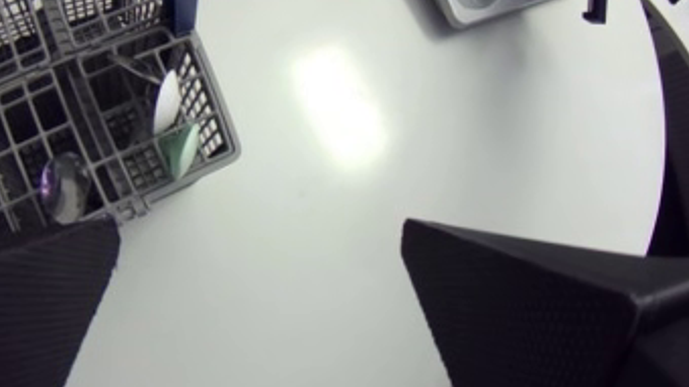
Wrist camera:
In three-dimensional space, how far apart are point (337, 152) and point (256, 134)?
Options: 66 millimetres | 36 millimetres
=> 66 millimetres
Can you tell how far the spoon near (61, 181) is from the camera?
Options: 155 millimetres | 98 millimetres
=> 155 millimetres
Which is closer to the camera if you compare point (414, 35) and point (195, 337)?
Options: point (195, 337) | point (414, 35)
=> point (195, 337)
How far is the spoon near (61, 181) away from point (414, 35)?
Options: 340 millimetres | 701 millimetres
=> 340 millimetres
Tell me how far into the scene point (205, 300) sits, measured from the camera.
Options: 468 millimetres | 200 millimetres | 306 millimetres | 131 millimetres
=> 306 millimetres
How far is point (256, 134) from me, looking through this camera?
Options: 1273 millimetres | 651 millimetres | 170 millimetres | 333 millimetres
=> 333 millimetres
